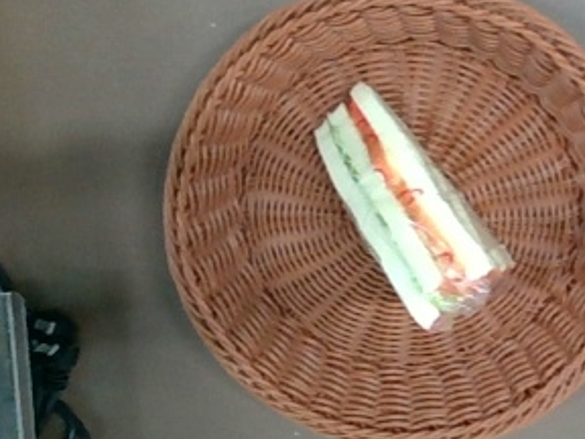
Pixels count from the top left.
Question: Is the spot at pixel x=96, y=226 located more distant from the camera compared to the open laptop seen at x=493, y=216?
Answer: Not visible

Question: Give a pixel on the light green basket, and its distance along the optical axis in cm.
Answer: Not found

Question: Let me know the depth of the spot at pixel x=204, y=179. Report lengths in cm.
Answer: 49.7 cm

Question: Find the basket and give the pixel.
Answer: x=224, y=293

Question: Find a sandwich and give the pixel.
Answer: x=411, y=206

